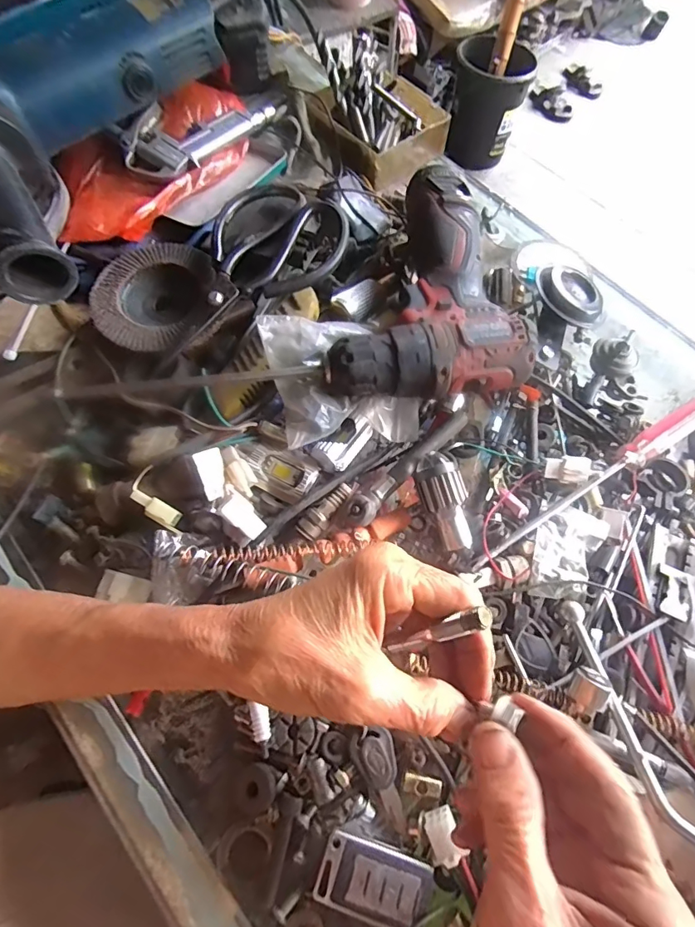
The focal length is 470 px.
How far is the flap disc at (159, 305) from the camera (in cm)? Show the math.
Opposite edges: (88, 298), (206, 298)
Real span ~ 8.8 cm
Span in pixels = 206 - 88 = 118 px
Depth = focal length * real span / span in pixels = 470 * 8.8 / 118 = 35.1 cm
